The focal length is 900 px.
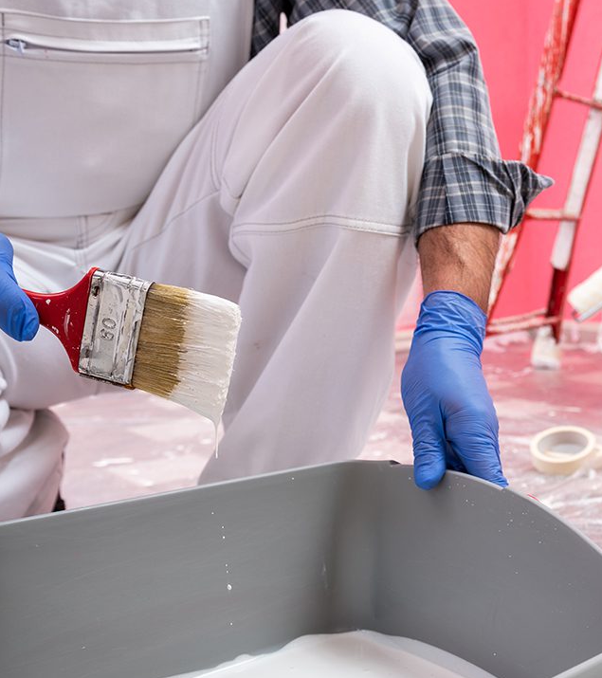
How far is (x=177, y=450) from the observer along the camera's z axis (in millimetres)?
1490

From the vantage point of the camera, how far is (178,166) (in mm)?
953

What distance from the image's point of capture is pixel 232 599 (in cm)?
74

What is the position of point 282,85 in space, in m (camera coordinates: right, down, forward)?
(-0.02, -0.24, 0.86)

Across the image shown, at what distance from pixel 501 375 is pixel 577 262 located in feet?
2.12

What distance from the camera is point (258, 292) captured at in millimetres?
866

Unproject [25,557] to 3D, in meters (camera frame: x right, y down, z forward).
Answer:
(-0.19, 0.15, 0.63)

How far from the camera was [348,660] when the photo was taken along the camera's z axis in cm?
75

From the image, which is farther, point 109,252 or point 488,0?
point 488,0

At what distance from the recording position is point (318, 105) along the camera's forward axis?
0.83 m

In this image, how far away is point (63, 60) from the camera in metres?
0.88

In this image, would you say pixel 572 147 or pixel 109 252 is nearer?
pixel 109 252

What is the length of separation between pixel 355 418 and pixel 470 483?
0.20 meters

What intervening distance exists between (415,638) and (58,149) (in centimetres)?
58

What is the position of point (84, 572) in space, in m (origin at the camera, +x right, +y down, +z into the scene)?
(-0.16, 0.17, 0.66)

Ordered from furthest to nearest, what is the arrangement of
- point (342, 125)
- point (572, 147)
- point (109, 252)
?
1. point (572, 147)
2. point (109, 252)
3. point (342, 125)

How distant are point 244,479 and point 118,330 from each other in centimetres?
18

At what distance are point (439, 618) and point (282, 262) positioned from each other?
1.15 feet

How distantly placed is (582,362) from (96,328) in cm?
192

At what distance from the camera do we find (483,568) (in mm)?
699

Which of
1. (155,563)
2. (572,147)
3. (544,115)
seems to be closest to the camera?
(155,563)

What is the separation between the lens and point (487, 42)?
2602mm

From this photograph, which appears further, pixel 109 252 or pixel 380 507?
pixel 109 252
